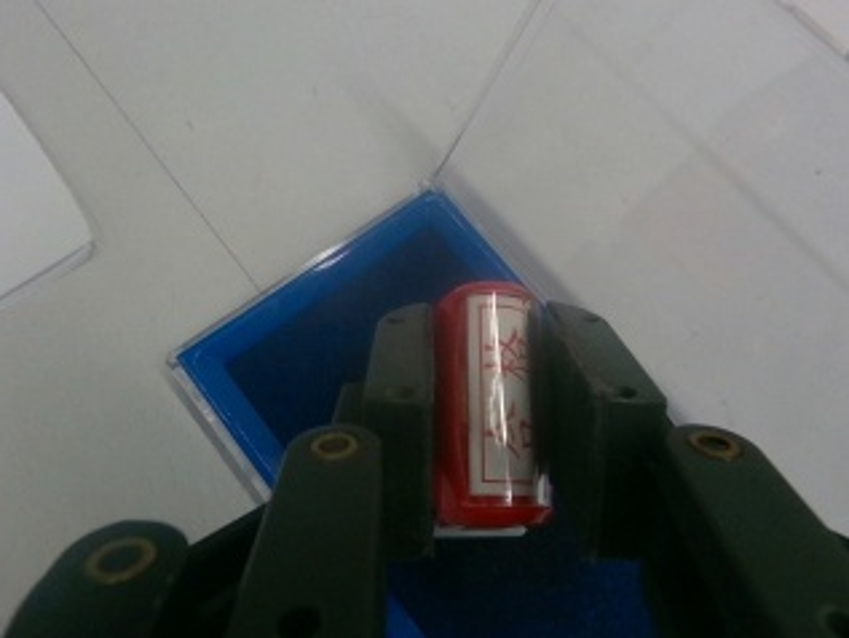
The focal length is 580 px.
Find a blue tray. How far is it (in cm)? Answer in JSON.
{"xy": [502, 588], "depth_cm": 13.2}
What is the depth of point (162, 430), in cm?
14.9
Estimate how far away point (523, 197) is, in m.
0.186
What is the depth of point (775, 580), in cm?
5.0
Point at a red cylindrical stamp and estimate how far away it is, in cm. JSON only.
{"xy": [494, 494], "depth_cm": 8.4}
